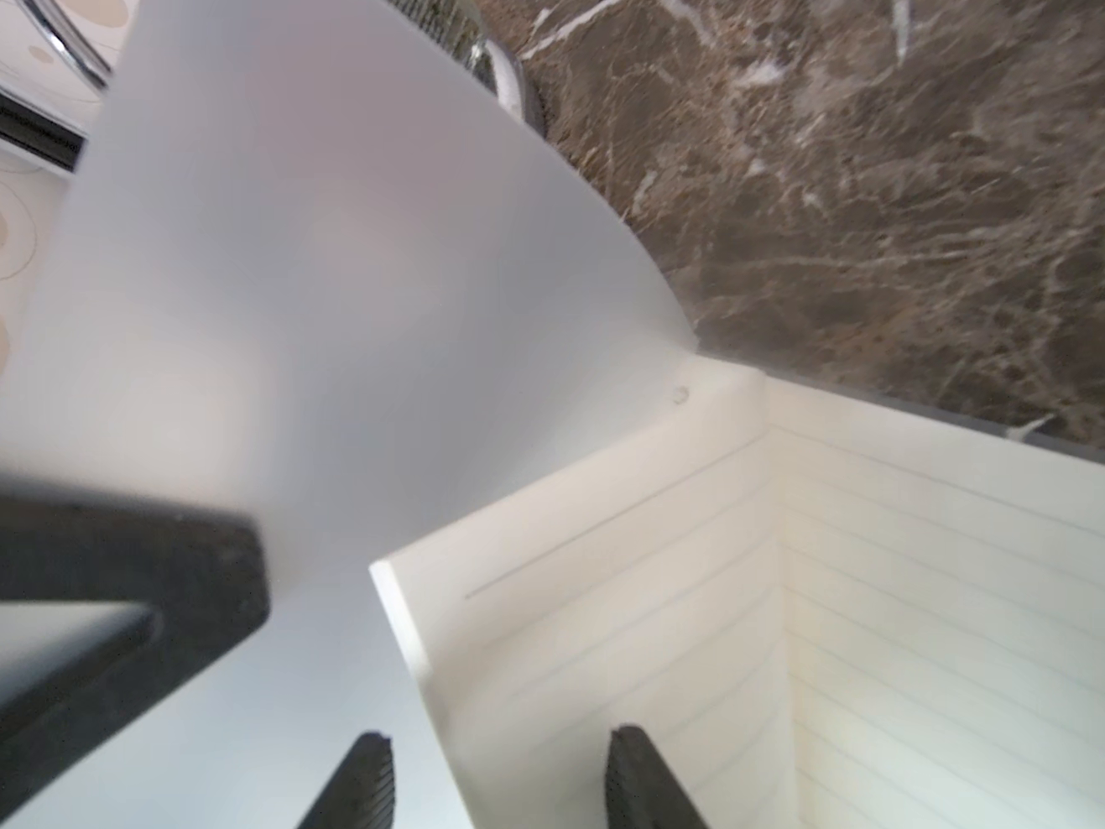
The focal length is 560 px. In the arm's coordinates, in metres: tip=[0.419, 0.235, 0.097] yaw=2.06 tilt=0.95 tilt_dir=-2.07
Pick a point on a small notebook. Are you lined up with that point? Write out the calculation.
Small notebook: pixel (951, 649)
Where the gripper would land, going straight down: (546, 744)
Gap right in the picture ≈ 0.063 m
Gap up in the picture ≈ 0.016 m
Picture right, in the arm's axes = (cos(yaw), sin(yaw)) = (cos(2.06), sin(2.06)) = (-0.470, 0.883)
Picture up, in the arm's axes = (-sin(yaw), cos(yaw)) = (-0.883, -0.470)
Move = gap right * picture right + gap up * picture up = 0.063 * (-0.470, 0.883) + 0.016 * (-0.883, -0.470) = (-0.044, 0.048) m
Goal = tip + move = (0.419, 0.235) + (-0.044, 0.048) = (0.375, 0.283) m
Length of the move = sqrt((-0.044)^2 + 0.048^2) = 0.065 m
Lined up (within 0.02 m)? 0.065 >= 0.02, so no
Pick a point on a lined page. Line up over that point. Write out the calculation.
Lined page: pixel (1047, 617)
Where the gripper would land, going straight down: (546, 744)
Gap right in the picture ≈ 0.080 m
Gap up in the picture ≈ 0.022 m
Picture right, in the arm's axes = (cos(yaw), sin(yaw)) = (cos(2.06), sin(2.06)) = (-0.470, 0.883)
Picture up, in the arm's axes = (-sin(yaw), cos(yaw)) = (-0.883, -0.470)
Move = gap right * picture right + gap up * picture up = 0.080 * (-0.470, 0.883) + 0.022 * (-0.883, -0.470) = (-0.057, 0.060) m
Goal = tip + move = (0.419, 0.235) + (-0.057, 0.060) = (0.362, 0.295) m
Length of the move = sqrt((-0.057)^2 + 0.060^2) = 0.083 m
Lined up to begin with (within 0.02 m)? 0.083 >= 0.02, so no
